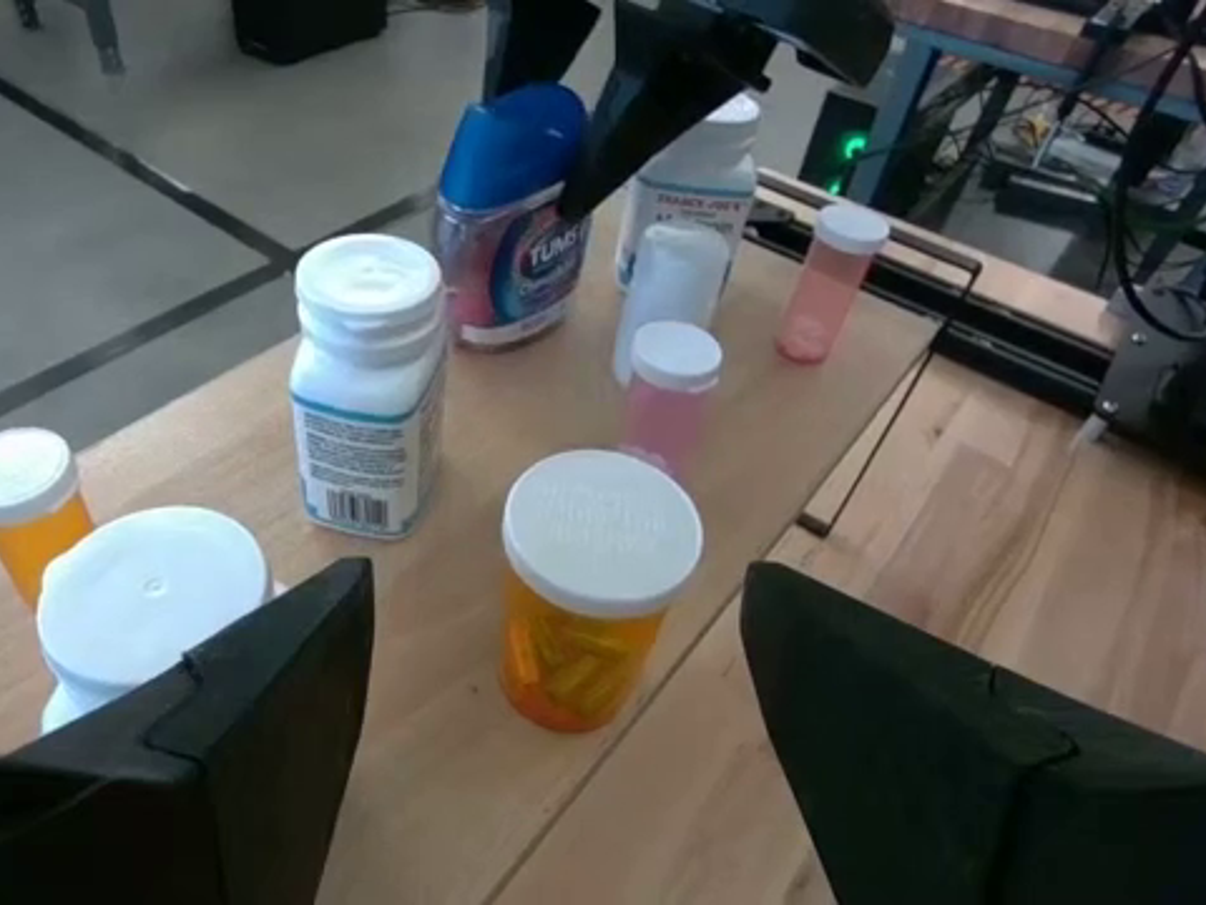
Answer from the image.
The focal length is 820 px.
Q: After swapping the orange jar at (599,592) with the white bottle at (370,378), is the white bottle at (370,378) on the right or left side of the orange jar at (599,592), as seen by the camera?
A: Right
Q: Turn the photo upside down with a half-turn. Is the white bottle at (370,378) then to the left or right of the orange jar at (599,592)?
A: Right
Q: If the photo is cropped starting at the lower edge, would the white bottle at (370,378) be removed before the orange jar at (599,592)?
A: No
